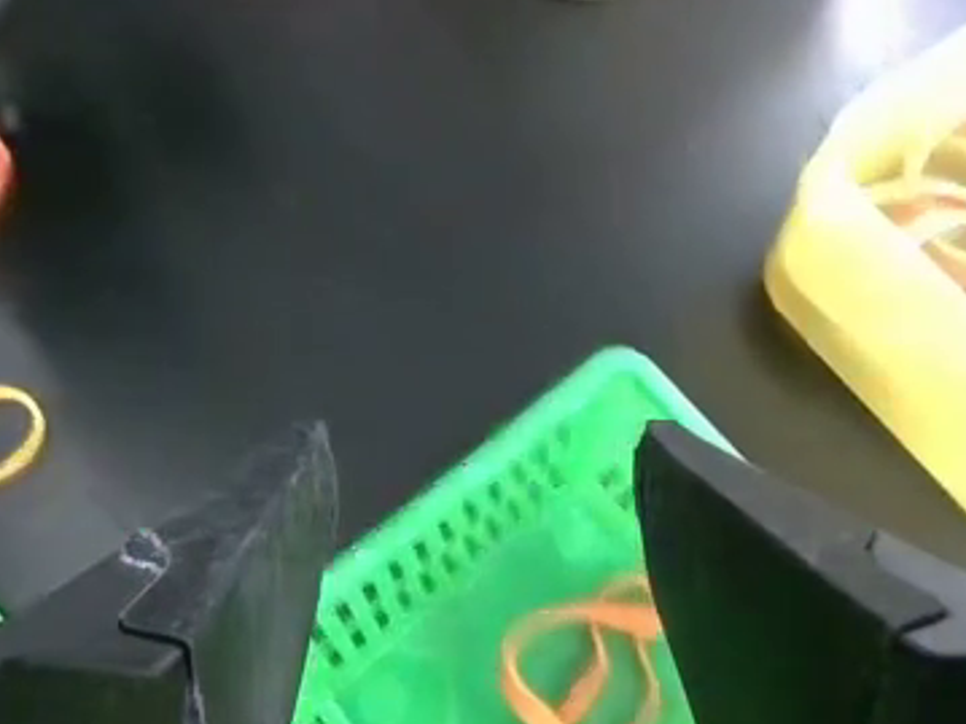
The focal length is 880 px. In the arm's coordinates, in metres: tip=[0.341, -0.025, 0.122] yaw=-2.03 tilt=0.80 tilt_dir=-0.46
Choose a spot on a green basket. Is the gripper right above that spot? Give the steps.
Green basket: pixel (512, 539)
Going straight down, the gripper lands at: (457, 598)
Gap right in the picture ≈ 0.015 m
Gap up in the picture ≈ 0.015 m
Picture right, in the arm's axes = (cos(yaw), sin(yaw)) = (cos(-2.03), sin(-2.03)) = (-0.443, -0.896)
Picture up, in the arm's axes = (-sin(yaw), cos(yaw)) = (0.896, -0.443)
Move = gap right * picture right + gap up * picture up = 0.015 * (-0.443, -0.896) + 0.015 * (0.896, -0.443) = (0.007, -0.020) m
Target = tip + move = (0.341, -0.025) + (0.007, -0.020) = (0.348, -0.045) m
Length of the move = sqrt(0.007^2 + (-0.020)^2) = 0.021 m
Lined up (within 0.02 m)? 0.021 >= 0.02, so no
